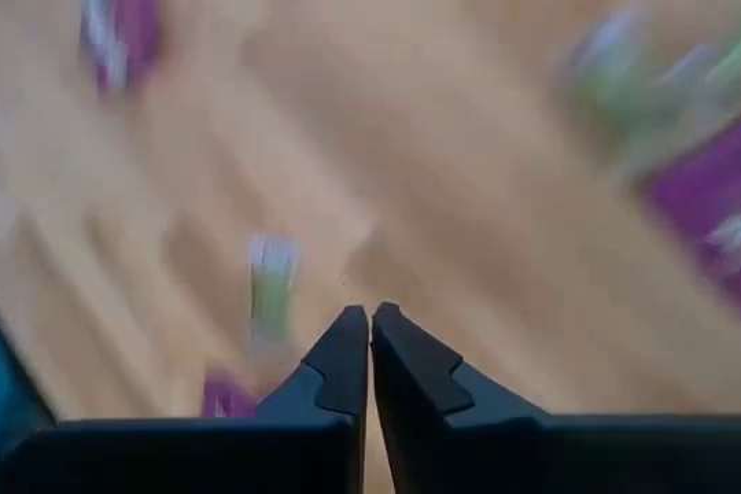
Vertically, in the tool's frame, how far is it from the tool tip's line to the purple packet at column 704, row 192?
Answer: 0.5 inches up in the tool frame.
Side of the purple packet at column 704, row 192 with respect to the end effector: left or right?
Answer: It's right for the purple packet at column 704, row 192.
